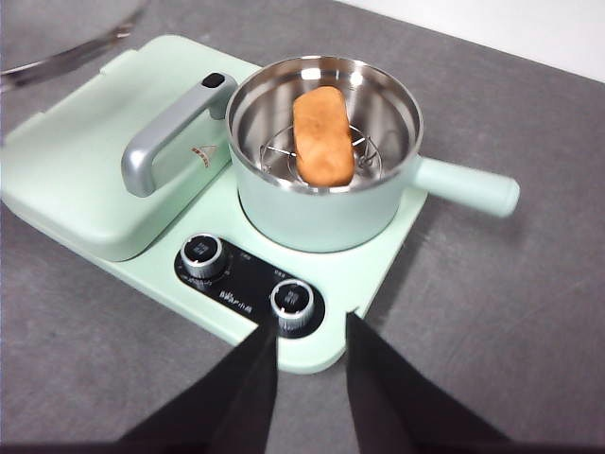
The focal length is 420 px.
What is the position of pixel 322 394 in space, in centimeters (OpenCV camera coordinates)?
(1.0, 13.9, 35.1)

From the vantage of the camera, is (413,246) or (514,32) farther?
(514,32)

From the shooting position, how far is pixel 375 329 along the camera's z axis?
385 mm

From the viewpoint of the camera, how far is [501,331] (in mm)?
386

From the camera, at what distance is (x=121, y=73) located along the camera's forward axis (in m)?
0.449

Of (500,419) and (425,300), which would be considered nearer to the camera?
(500,419)

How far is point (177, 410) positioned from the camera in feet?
0.246

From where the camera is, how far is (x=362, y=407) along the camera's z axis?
0.098 m

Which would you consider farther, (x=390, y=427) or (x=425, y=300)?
(x=425, y=300)

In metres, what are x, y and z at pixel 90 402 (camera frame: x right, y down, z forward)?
(-0.176, 0.142, 0.343)

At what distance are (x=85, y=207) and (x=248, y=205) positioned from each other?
5.09 inches

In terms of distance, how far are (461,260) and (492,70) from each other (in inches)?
13.19

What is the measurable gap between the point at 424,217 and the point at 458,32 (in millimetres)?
362

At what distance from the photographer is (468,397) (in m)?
0.352

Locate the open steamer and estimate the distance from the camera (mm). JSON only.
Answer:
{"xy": [327, 203], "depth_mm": 311}

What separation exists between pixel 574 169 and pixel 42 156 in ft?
1.838

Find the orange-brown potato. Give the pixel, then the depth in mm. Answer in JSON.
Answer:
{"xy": [323, 136], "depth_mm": 337}

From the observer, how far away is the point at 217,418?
0.236ft

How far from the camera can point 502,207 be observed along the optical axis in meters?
0.327
